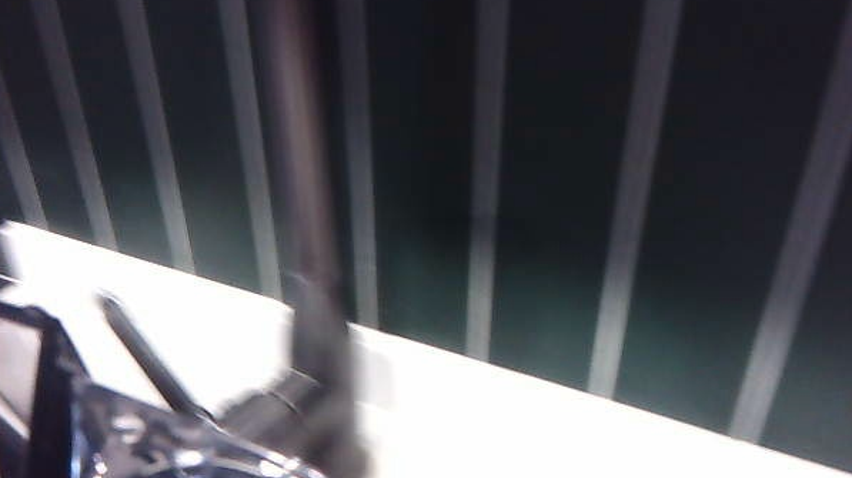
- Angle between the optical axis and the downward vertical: 63°
